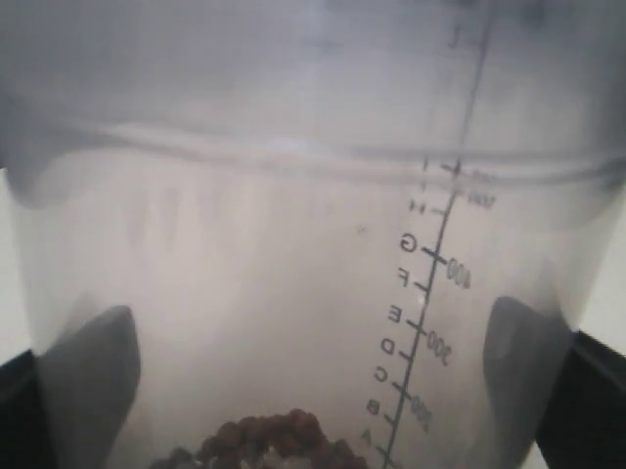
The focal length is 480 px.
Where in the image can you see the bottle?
(292, 245)

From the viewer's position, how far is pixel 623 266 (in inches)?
11.84

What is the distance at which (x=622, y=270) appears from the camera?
29.9cm
